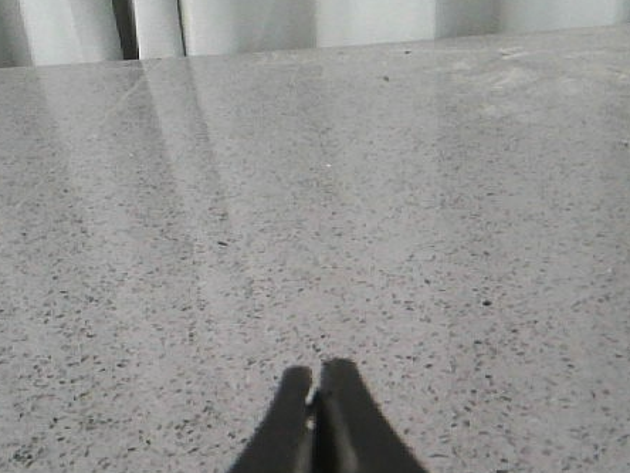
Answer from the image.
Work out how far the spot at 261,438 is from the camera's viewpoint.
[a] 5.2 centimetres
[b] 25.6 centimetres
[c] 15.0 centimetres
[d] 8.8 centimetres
[d]
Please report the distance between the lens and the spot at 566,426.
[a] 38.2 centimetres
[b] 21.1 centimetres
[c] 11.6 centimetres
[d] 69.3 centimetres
[b]
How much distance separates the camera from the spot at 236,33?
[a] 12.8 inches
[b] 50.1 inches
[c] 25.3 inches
[c]
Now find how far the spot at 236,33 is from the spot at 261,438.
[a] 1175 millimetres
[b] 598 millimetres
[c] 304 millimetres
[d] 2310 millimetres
[b]
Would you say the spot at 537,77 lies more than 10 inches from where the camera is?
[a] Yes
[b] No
[a]
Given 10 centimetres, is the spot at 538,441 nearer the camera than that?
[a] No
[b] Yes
[a]
